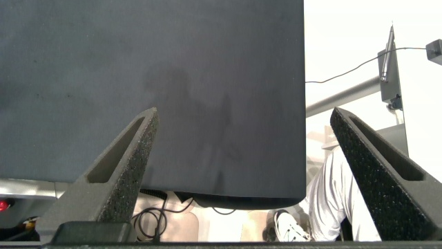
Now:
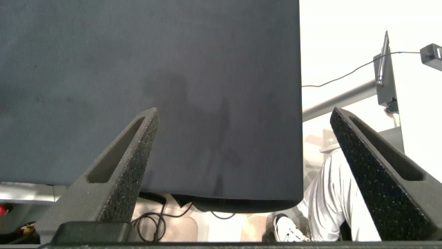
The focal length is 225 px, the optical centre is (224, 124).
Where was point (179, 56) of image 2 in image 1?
[181, 51]
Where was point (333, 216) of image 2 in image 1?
[334, 212]
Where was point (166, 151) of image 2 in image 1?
[168, 148]
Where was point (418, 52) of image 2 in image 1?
[423, 48]
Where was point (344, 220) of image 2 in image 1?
[345, 217]
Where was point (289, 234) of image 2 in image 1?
[289, 230]
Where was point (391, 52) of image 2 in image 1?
[397, 48]
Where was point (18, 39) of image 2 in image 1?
[17, 33]
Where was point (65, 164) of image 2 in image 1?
[66, 161]
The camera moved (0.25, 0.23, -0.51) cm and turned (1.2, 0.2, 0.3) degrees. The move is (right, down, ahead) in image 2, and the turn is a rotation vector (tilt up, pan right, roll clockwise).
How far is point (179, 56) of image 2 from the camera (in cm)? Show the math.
Match in image 1: (181, 51)
Lens distortion: small
Without the rotation = (181, 51) rotated by (-1.2, -0.2, -0.3) degrees = (180, 56)
Shift in x = 180 - 179 = 1 px, too small to triangulate
Depth ≈ 36.3 cm
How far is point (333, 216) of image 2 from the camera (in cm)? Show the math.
Match in image 1: (334, 212)
Lens distortion: small
Without the rotation = (334, 212) rotated by (-1.2, -0.2, -0.3) degrees = (334, 217)
Shift in x = 334 - 333 = 1 px, too small to triangulate
Depth ≈ 81.9 cm
